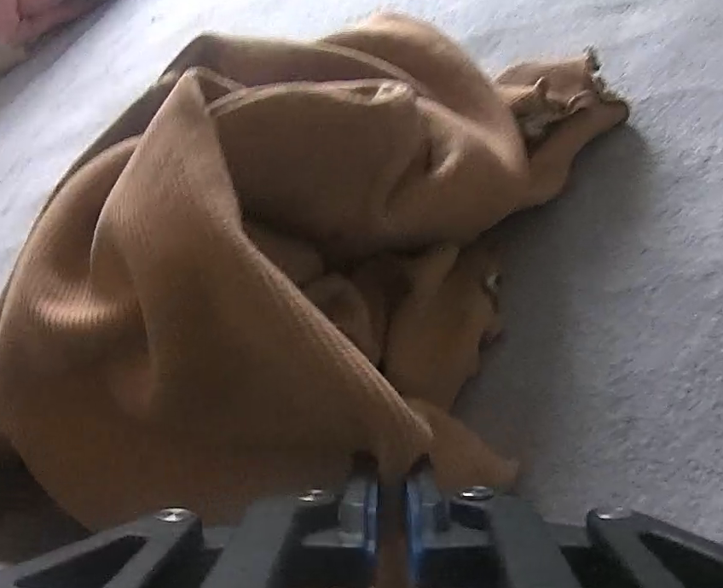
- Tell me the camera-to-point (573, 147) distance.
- 26.4 cm
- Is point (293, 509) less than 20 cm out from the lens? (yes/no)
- Yes
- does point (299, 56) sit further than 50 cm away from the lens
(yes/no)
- No
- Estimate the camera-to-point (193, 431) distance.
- 14.9 cm
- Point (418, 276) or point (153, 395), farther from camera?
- Point (418, 276)
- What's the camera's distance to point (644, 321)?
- 20.9 cm
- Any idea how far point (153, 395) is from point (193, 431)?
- 1.3 cm
